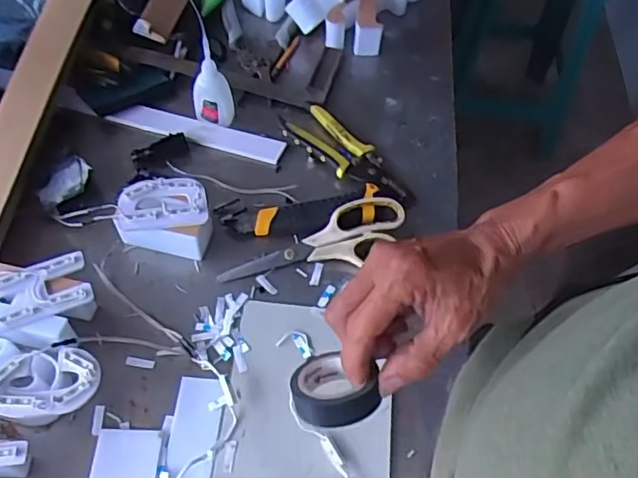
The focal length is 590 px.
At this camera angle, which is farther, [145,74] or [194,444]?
[145,74]

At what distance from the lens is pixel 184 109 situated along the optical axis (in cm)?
67.6

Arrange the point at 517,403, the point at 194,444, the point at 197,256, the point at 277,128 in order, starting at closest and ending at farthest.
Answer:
the point at 517,403 → the point at 194,444 → the point at 197,256 → the point at 277,128

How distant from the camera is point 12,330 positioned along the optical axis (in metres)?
0.479

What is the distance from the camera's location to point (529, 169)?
1.847m

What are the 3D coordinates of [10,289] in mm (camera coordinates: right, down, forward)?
(-262, 43, 497)

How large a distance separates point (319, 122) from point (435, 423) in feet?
1.164

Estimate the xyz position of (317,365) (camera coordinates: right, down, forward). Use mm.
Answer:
(-1, 86, 396)

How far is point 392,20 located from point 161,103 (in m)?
0.337

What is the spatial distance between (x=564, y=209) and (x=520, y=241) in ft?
0.124

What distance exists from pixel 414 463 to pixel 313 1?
0.560m

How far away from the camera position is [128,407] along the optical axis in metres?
0.489

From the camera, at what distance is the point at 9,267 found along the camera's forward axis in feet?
1.646

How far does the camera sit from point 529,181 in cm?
181.0

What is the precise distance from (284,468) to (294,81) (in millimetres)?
454

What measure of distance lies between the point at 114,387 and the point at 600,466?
38.6cm

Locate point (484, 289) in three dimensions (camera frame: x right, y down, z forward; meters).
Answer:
(0.104, 0.032, 0.367)

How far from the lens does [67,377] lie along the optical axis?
46.6 centimetres

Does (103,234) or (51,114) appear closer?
(103,234)

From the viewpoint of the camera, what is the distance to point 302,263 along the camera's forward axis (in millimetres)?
568

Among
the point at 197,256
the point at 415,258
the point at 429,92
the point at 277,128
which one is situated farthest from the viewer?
the point at 429,92

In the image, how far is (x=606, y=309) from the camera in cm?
32.0

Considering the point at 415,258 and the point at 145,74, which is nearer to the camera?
the point at 415,258
